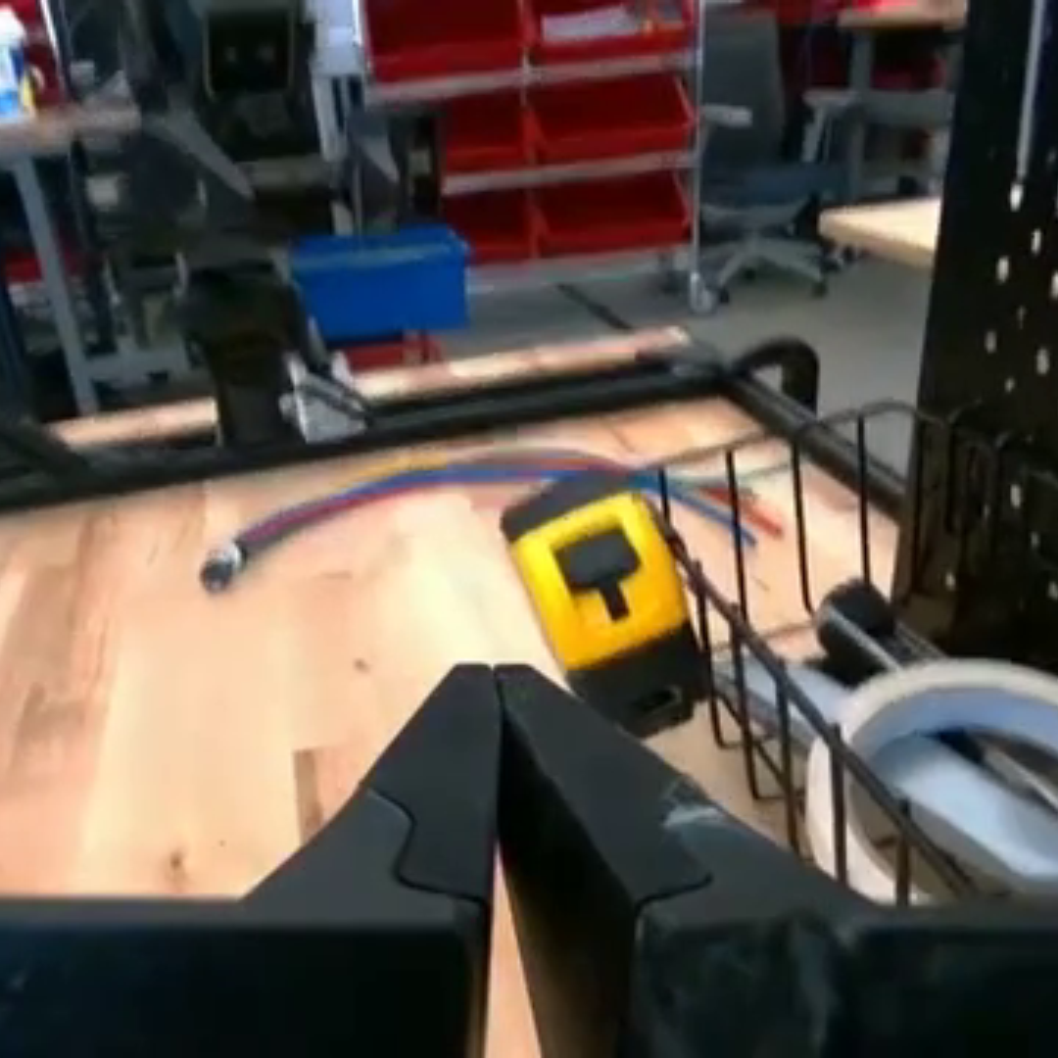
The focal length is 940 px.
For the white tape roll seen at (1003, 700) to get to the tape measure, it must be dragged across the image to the left.
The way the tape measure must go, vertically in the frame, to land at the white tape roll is down.
